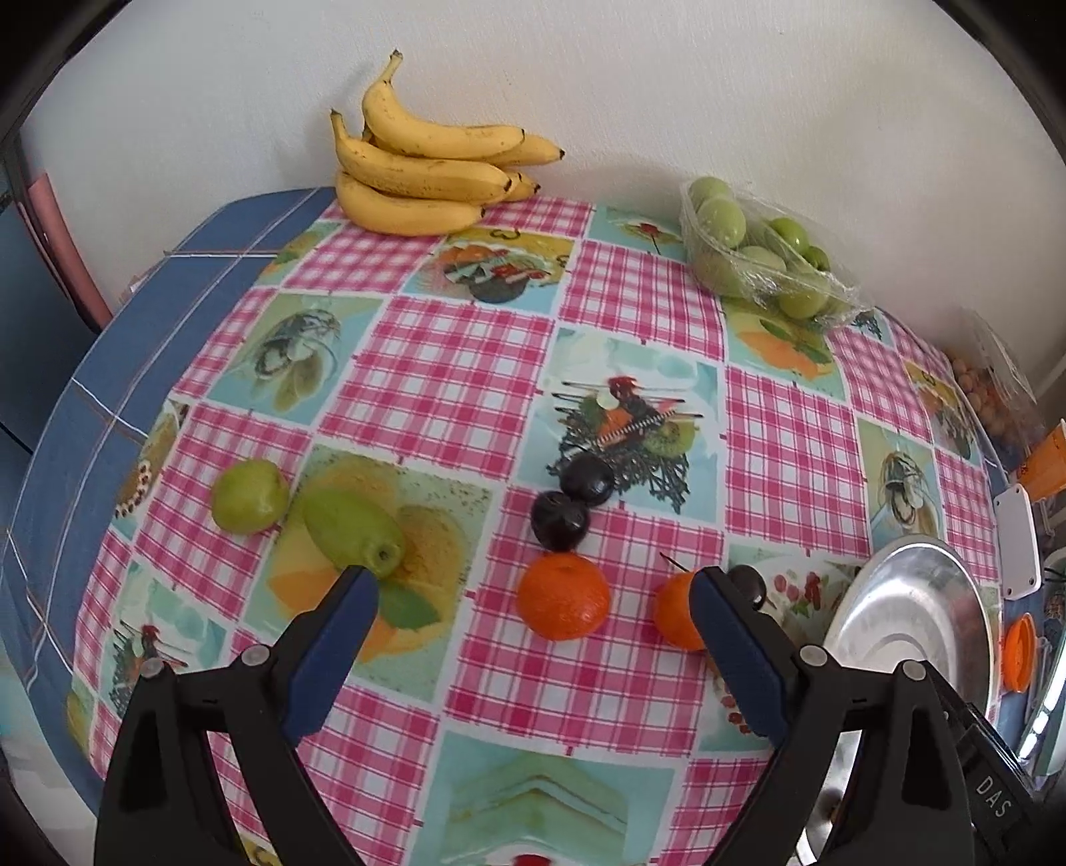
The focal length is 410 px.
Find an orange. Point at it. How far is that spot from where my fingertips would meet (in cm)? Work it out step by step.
Where the fingertips would meet: pixel (530, 564), depth ≈ 13.1 cm
Orange: pixel (564, 597), depth ≈ 16.0 cm
Ahead = object depth - fingertip depth = 16.0 - 13.1 = 2.9 cm
Right of the fingertips ≈ 1.4 cm
Down from the fingertips ≈ 2.2 cm
Straight-line distance = √(ahead² + right² + down²) = √(2.9² + 1.4² + 2.2²) = 3.9 cm
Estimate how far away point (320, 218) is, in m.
0.357
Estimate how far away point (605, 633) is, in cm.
18.3
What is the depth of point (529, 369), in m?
0.254
